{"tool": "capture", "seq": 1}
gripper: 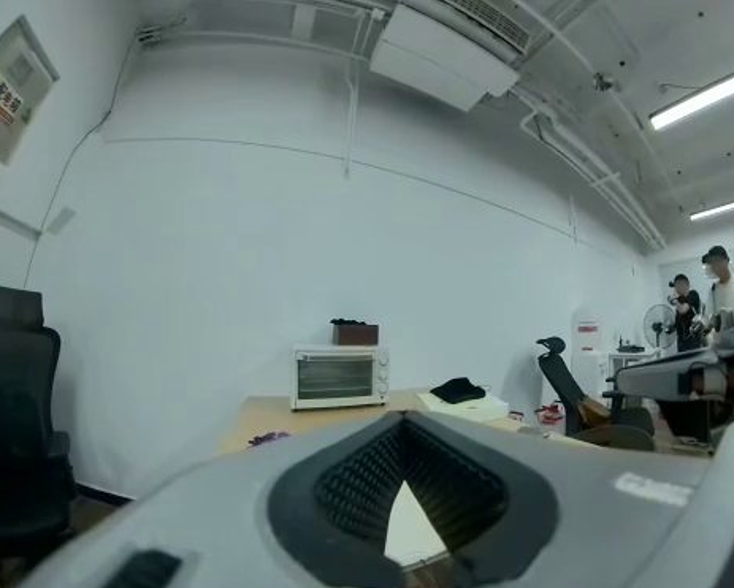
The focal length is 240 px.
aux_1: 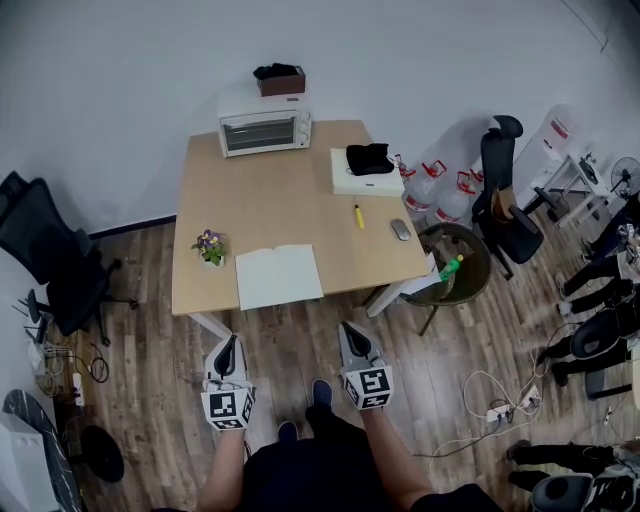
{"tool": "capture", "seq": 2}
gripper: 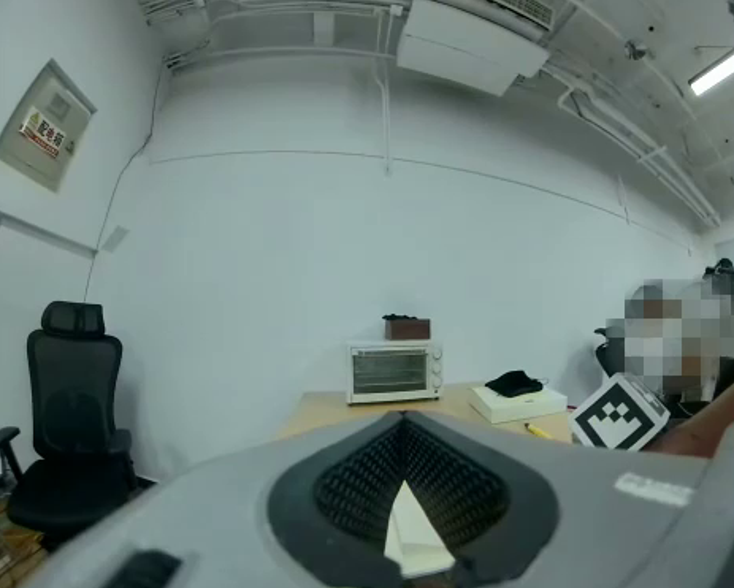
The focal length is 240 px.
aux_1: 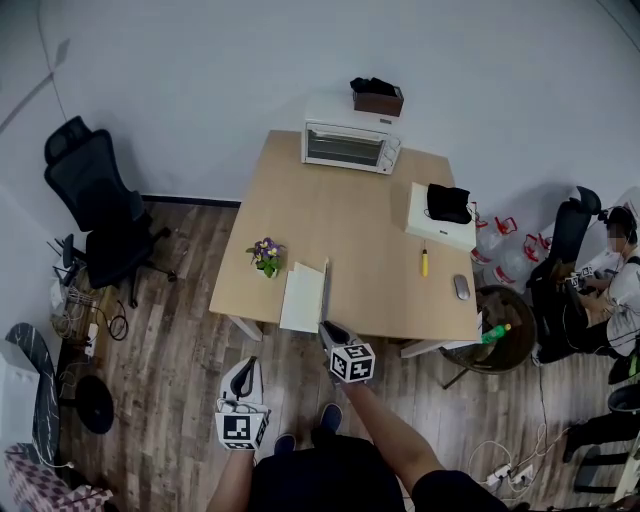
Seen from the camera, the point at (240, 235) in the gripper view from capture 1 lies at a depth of one hundred sixteen centimetres.
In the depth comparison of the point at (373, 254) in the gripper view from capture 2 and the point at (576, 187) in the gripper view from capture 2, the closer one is the point at (373, 254) in the gripper view from capture 2.
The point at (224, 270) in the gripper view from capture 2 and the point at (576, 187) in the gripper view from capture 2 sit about two hundred seventy centimetres from each other.
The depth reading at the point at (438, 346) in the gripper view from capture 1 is one hundred thirty-nine centimetres.
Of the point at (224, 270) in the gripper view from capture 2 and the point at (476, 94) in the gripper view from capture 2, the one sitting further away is the point at (476, 94) in the gripper view from capture 2.
